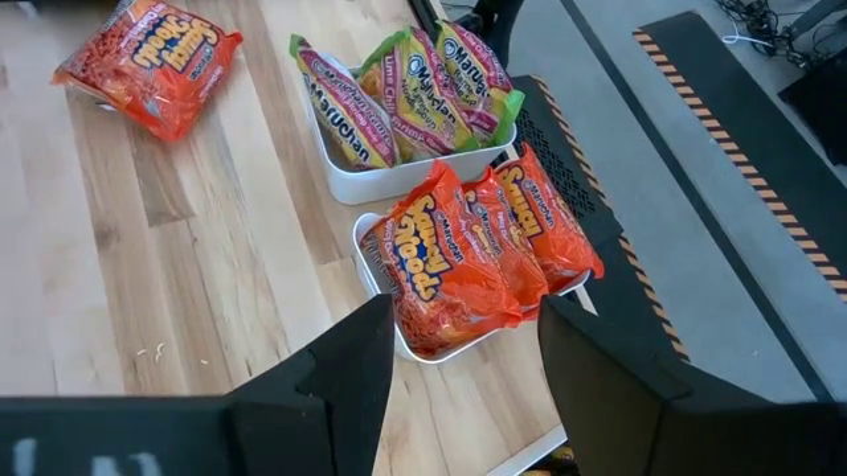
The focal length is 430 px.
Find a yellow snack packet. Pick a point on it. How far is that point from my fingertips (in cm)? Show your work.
Where the fingertips would meet: pixel (469, 314), depth ≈ 10.9 cm
Yellow snack packet: pixel (490, 101), depth ≈ 41.5 cm
Ahead = object depth − fingertip depth = 41.5 − 10.9 = 30.6 cm
Right of the fingertips ≈ 5.0 cm
Down from the fingertips ≈ -15.6 cm
Straight-line distance = √(ahead² + right² + down²) = √(30.6² + 5.0² + (-15.6)²) = 34.7 cm
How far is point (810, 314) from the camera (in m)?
1.670
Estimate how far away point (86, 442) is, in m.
0.035
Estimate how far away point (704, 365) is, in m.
1.465
